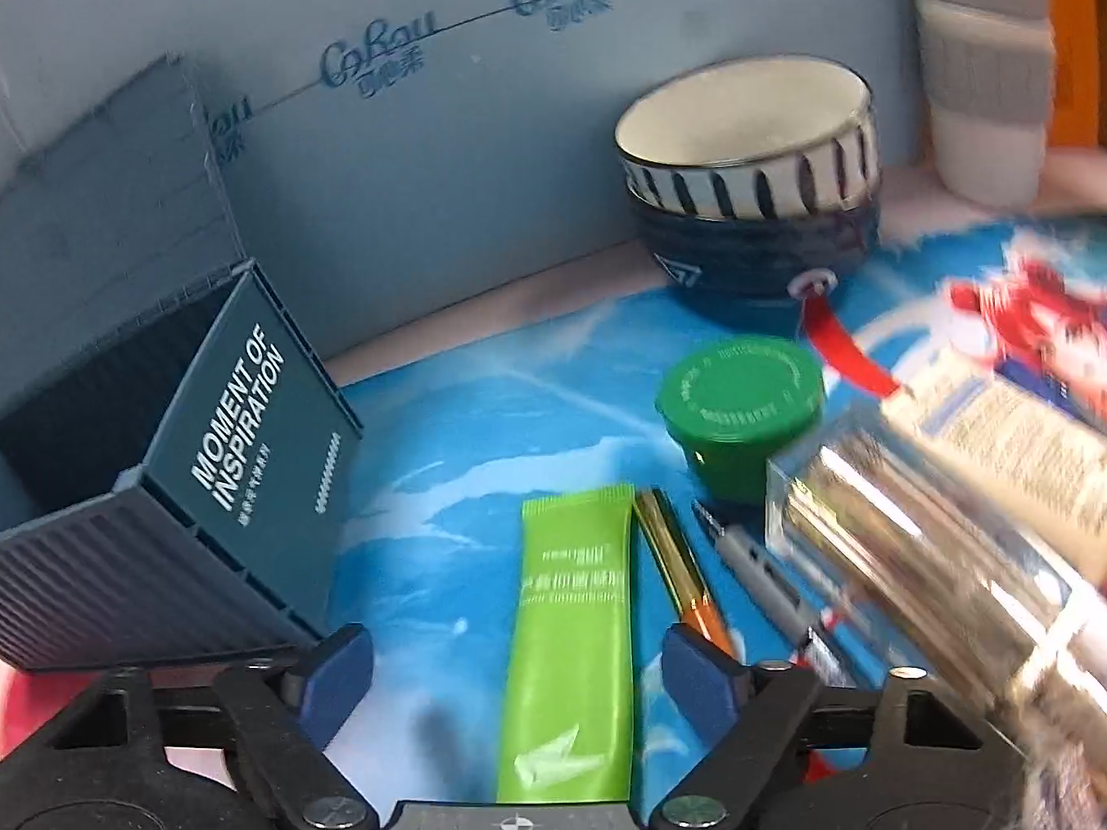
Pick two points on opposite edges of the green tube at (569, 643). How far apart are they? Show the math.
Real span ≈ 3.4 cm
Opposite edges: (511, 642), (632, 645)
Apparent span = √((632 − 511)² + (645 − 642)²) = 121 px
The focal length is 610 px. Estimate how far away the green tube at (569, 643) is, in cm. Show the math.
Depth = focal length × real span ÷ apparent span = 610 × 3.4 ÷ 121 = 17.1 cm
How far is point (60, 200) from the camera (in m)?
0.191
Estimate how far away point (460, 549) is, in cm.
20.6
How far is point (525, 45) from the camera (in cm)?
21.5
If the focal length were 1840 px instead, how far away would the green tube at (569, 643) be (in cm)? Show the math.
Depth = focal length × real span ÷ apparent span = 1840 × 3.4 ÷ 121 = 51.7 cm
